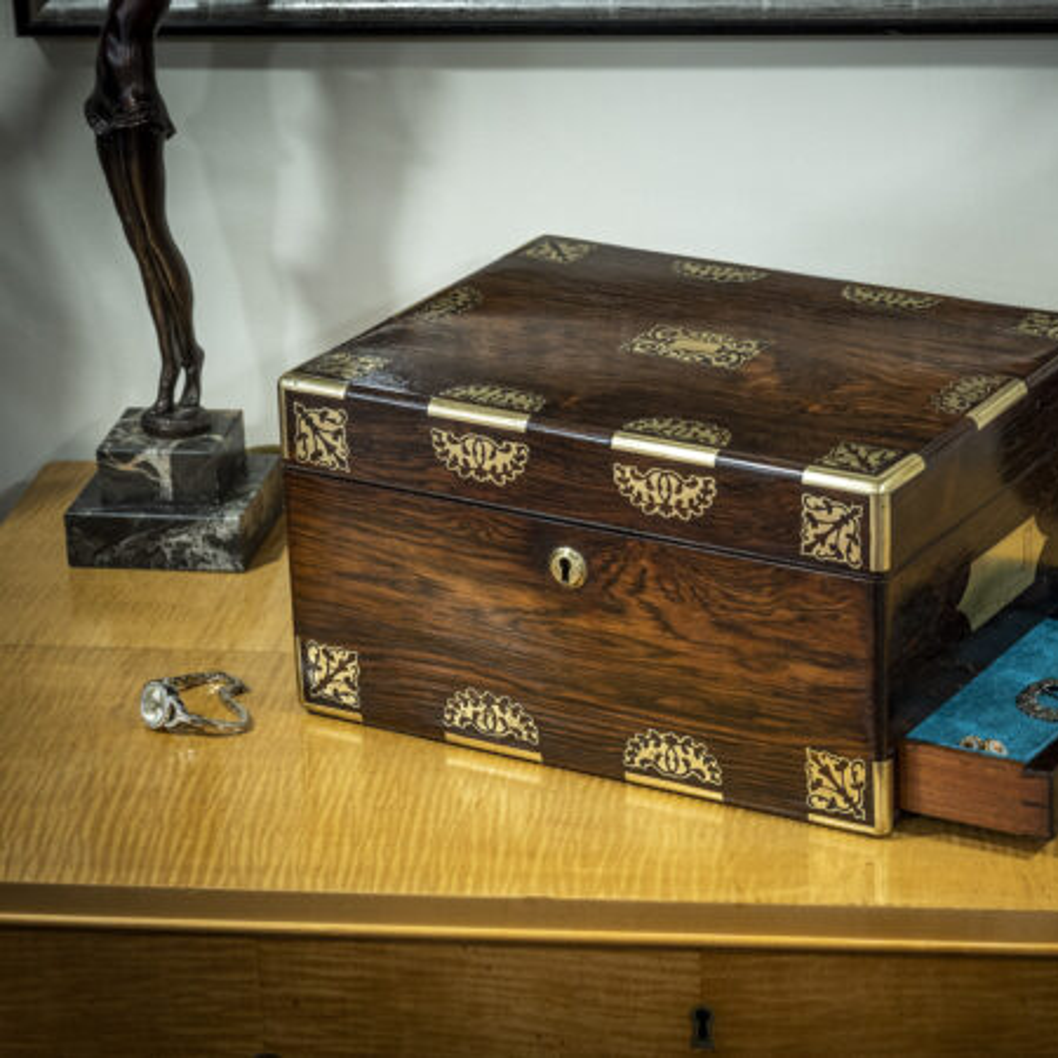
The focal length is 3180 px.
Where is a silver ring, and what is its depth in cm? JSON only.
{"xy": [179, 715], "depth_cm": 142.8}
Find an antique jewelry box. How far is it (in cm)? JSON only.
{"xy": [732, 539], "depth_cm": 131.0}
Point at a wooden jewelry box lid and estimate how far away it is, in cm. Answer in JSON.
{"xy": [704, 398], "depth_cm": 135.4}
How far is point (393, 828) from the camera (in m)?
1.35
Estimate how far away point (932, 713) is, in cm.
134.2
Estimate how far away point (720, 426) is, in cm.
132.4
